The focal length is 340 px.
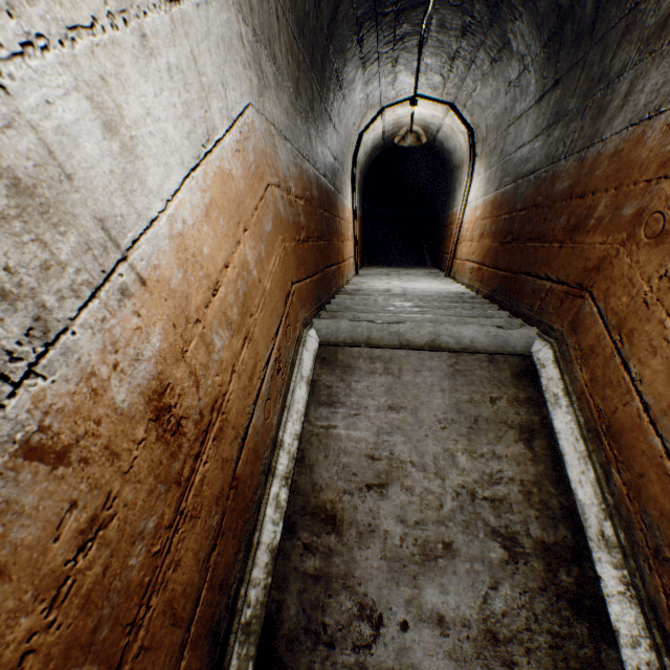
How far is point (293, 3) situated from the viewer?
1.73 m

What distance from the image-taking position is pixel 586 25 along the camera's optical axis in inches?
76.0

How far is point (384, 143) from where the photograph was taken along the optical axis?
233 inches

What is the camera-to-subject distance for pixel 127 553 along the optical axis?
2.62 feet

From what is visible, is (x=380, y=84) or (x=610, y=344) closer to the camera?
(x=610, y=344)

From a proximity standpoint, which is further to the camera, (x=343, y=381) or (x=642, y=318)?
(x=343, y=381)

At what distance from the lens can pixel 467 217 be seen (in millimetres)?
4859

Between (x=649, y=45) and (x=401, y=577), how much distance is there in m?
2.71

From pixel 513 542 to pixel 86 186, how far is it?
217 cm

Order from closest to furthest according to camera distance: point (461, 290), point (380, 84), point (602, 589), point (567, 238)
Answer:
point (602, 589) → point (567, 238) → point (380, 84) → point (461, 290)

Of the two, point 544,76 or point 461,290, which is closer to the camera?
point 544,76

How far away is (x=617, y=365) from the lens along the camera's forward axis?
1.62 metres

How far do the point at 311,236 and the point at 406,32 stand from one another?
2012 millimetres

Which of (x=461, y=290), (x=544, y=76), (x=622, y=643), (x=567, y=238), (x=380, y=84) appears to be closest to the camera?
(x=622, y=643)

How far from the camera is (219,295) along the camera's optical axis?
1.18 m

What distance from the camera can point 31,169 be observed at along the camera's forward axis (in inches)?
21.5

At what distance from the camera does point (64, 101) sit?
595 mm

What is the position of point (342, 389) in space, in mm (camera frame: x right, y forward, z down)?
(54, 2311, 379)

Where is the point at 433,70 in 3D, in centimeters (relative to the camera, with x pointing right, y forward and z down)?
(103, 350, -276)

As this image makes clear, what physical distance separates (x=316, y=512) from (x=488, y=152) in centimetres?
419

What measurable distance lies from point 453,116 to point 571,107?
9.04 feet

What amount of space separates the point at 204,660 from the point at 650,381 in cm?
205

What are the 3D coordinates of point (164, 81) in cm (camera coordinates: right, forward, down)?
(-43, 85, -65)
